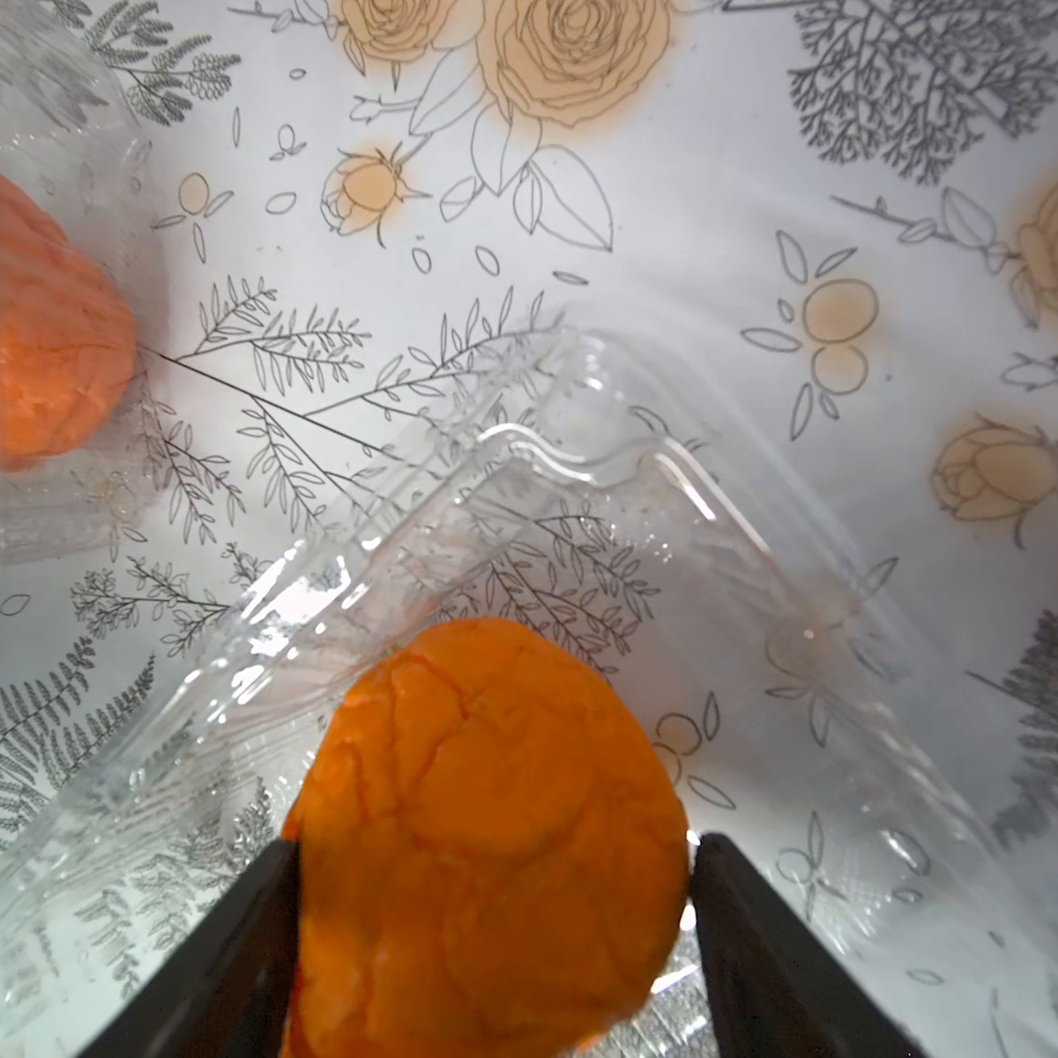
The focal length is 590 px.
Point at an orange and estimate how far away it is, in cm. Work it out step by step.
Position in the image: (485, 821)
Edge pixels: (290, 838), (685, 838)
Span in the image = 685 - 290 = 395 px
True span ≈ 6.0 cm
Depth = focal length · true span / span in the image = 590 · 6.0 / 395 = 9.0 cm
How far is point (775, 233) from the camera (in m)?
0.12
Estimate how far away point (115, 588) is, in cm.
16.3
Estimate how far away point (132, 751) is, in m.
0.17
